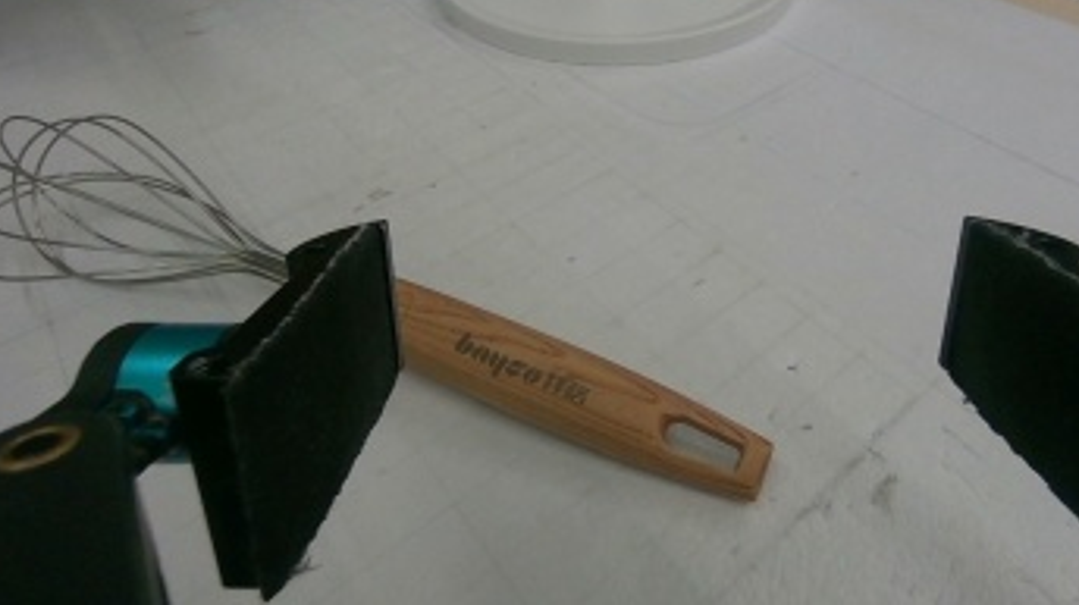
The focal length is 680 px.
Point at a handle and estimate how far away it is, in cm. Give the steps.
Location: (578, 384)
Opposite edges: (560, 434), (592, 356)
Size in the image = √((592 - 560)² + (434 - 356)²) = 84 px
Actual size ≈ 2.2 cm
Distance = focal length · actual size / size in the image = 680 · 2.2 / 84 = 17.8 cm
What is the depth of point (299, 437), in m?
0.072
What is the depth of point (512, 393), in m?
0.181
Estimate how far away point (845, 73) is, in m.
0.323
